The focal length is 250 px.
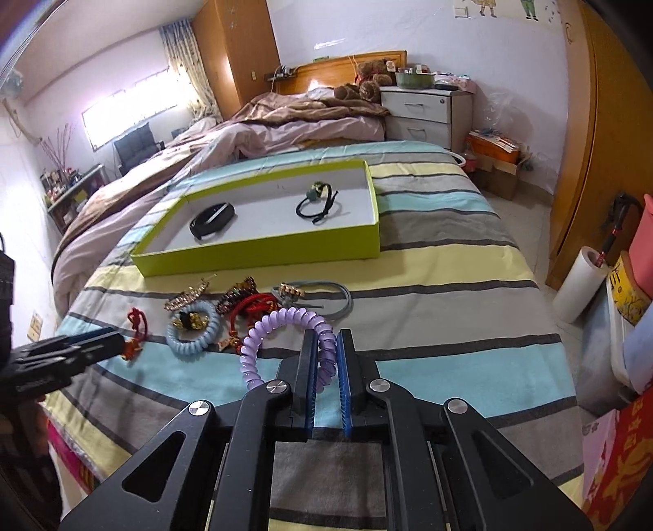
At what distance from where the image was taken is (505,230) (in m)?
0.206

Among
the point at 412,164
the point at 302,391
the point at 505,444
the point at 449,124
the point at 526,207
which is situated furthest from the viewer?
the point at 526,207

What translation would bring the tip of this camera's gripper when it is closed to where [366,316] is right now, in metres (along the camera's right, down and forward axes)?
(0.027, -0.008, 0.039)

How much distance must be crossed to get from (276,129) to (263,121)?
0.249 ft

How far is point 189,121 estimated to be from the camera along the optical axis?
2228mm

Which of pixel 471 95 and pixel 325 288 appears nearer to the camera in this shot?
pixel 325 288

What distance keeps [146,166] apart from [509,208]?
2282mm

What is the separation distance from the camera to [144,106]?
5.844 ft

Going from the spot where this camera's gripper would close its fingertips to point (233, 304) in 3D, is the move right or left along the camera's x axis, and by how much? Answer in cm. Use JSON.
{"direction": "left", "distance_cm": 6.8}

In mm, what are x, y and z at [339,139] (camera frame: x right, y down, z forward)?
(71, -632, 1055)

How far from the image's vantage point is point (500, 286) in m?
0.161

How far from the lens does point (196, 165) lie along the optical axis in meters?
0.700

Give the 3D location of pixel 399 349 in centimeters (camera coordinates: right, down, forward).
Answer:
(4.6, 4.6, 14.6)

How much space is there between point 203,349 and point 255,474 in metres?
0.147

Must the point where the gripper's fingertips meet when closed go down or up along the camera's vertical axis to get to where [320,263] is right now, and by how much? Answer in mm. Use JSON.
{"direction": "up", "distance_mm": 46}

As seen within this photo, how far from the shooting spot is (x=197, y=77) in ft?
6.221

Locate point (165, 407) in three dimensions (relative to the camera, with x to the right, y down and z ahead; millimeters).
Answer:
(-113, 94, 133)

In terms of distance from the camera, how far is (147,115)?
6.138 feet

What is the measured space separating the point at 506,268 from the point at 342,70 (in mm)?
2024

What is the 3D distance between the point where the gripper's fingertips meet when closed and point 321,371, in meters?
0.016

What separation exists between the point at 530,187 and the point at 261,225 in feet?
5.315

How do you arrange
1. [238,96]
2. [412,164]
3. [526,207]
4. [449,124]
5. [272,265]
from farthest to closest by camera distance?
1. [238,96]
2. [526,207]
3. [449,124]
4. [412,164]
5. [272,265]

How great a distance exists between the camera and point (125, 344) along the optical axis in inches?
6.02

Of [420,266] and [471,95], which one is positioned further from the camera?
[471,95]

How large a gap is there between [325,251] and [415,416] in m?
0.157

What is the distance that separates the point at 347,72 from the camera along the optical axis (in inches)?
56.94

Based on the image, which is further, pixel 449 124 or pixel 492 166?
pixel 492 166
